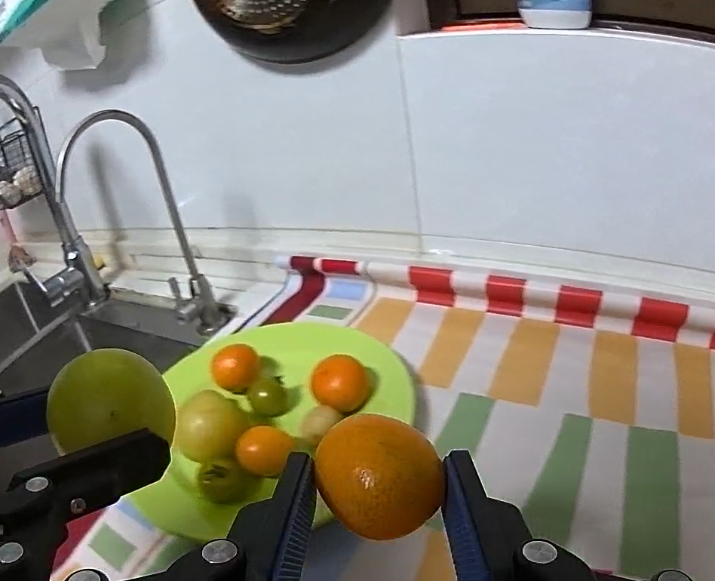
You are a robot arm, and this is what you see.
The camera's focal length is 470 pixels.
Which of these is closer to the viewer: the striped cloth seen at x=673, y=462 or the plate seen at x=393, y=378? Tell me briefly.
=> The striped cloth is closest.
The spot at x=315, y=184: more than 100 centimeters from the lens or not? Reply YES or NO.
=> NO
what depth is the spot at x=153, y=557 at
Tell me briefly.
=> The spot at x=153, y=557 sits about 23.1 centimeters away.
Distance between the spot at x=122, y=342 and the plate seen at x=393, y=378 please
Tell me briefly.
=> Straight line: 37.0 centimeters.
In this picture, how far from the camera is the spot at x=434, y=1? Tell me briefly.
=> 37.4 centimeters, roughly.
which of the spot at x=503, y=426 and the spot at x=320, y=254 does the camera see from farther away
Tell me briefly.
=> Farther: the spot at x=320, y=254
Give the depth of the spot at x=518, y=172 relative to the camera. Tell me briefly.
=> 36.1 centimeters.
how far between the striped cloth seen at x=673, y=462 and the spot at x=434, y=1
Tell me briefly.
=> Straight line: 42.8 centimeters.
